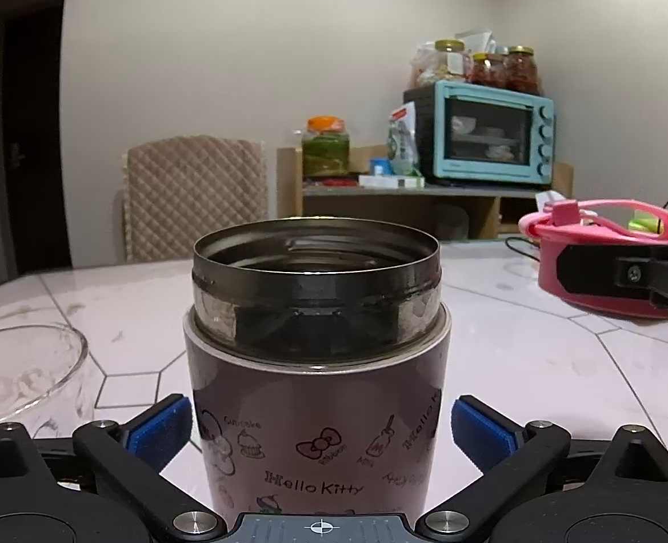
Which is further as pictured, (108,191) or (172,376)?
(108,191)

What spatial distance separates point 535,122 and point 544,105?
0.227ft

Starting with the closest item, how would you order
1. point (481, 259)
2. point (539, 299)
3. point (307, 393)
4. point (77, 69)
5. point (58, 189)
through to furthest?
point (307, 393), point (539, 299), point (481, 259), point (77, 69), point (58, 189)

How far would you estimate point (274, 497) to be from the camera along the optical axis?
0.355ft

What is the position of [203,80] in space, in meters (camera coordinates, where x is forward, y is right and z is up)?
(1.191, -0.399, 0.594)

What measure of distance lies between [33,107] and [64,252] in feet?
3.33

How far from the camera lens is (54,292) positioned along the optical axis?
45.2 cm

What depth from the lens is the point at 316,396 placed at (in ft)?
0.32

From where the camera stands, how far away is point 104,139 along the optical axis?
3.832 feet

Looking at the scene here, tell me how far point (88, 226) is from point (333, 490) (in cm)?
139.0

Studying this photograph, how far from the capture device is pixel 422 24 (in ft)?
4.24

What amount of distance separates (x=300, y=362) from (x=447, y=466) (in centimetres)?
15.0

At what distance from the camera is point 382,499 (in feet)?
0.37

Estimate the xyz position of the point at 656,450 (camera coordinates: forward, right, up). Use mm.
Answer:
(70, 73, -39)

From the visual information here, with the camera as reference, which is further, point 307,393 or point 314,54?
point 314,54

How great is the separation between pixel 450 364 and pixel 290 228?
0.722ft

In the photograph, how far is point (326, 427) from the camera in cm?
10.0

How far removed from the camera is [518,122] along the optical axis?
1190 millimetres

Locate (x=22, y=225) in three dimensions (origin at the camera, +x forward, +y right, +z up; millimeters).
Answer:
(2299, -2070, 338)

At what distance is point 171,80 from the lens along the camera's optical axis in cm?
116.9

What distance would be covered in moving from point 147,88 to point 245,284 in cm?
133.1

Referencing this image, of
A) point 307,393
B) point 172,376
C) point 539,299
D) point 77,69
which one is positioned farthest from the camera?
point 77,69

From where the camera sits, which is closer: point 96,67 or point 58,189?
point 96,67
